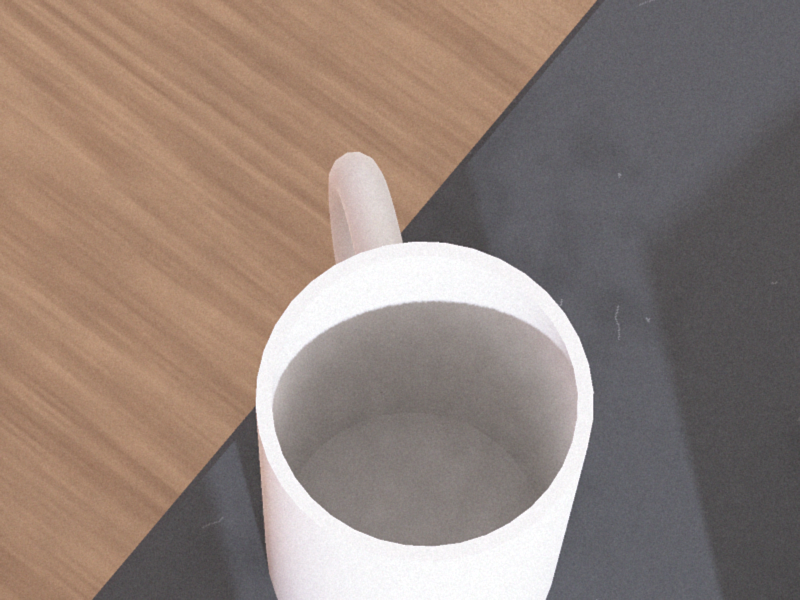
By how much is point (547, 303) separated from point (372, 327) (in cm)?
5.0

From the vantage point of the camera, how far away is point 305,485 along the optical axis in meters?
0.672

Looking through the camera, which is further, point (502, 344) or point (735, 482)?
point (735, 482)

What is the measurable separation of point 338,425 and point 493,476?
3.7 cm

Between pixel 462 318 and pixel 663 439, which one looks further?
pixel 663 439

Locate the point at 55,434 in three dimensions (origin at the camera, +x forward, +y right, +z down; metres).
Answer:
(1.317, -0.152, 0.059)

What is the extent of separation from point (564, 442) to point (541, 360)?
0.059ft

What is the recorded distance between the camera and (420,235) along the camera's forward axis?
699mm

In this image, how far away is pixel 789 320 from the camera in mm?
693

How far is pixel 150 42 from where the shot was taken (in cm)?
138.6

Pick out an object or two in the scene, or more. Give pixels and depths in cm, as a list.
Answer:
- mug (417, 418): 67.9 cm

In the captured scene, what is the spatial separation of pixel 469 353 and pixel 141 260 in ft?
2.377

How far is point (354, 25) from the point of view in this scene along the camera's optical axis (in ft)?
4.564

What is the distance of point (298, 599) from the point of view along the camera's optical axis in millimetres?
637

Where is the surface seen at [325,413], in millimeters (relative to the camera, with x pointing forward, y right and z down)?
(657, -16, 25)

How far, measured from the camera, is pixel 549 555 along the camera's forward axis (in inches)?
24.20

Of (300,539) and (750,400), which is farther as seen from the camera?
(750,400)

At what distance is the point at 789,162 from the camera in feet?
2.322
